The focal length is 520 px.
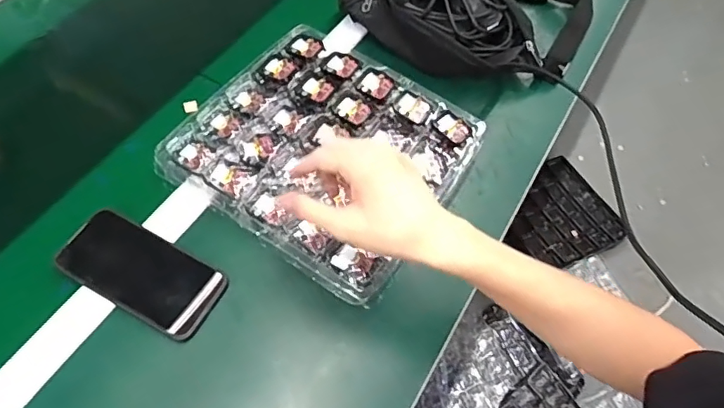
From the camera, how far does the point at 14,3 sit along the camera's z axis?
809mm

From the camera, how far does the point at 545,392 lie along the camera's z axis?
42.96 inches

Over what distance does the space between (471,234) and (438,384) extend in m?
0.776

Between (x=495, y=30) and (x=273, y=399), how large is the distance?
1.755 ft

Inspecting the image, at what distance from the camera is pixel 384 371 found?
0.513m

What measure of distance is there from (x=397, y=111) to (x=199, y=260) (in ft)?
0.923

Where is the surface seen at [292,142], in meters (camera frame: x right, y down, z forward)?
(-0.079, -0.070, 0.595)

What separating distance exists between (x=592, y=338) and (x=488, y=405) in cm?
77.7

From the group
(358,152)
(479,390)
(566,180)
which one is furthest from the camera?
(566,180)

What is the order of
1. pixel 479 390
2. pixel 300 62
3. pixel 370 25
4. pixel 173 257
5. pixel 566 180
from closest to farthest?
pixel 173 257 → pixel 300 62 → pixel 370 25 → pixel 479 390 → pixel 566 180

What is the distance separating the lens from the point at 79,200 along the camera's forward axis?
55.8 cm

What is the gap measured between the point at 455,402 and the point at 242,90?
2.712 feet

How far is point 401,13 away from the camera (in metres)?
0.661

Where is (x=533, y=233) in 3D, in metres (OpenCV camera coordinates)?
(0.447, 0.076, 1.353)

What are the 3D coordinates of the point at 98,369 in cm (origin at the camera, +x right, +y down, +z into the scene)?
(-24.3, 15.3, 48.0)

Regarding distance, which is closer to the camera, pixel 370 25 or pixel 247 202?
pixel 247 202

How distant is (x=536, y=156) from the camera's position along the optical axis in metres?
0.642

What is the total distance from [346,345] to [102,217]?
0.950 ft

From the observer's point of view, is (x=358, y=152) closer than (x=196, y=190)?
Yes

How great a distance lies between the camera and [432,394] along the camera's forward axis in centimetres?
112.0

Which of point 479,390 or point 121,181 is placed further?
point 479,390

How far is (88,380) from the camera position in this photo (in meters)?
0.475

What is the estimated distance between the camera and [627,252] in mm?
1307
